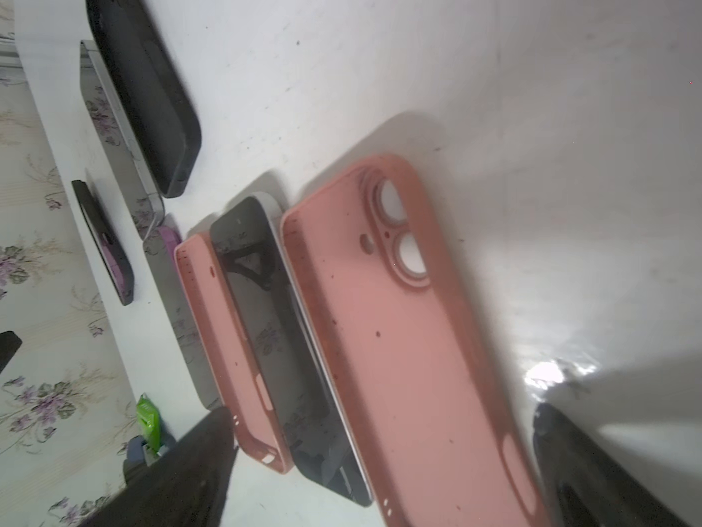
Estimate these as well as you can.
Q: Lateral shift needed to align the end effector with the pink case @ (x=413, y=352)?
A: Right by 1.2 cm.
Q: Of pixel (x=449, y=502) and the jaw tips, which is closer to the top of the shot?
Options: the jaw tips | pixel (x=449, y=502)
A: the jaw tips
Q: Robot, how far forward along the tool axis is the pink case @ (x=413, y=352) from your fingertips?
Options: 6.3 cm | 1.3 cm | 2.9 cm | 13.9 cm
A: 2.9 cm
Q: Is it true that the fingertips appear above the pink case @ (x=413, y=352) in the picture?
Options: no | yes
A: no
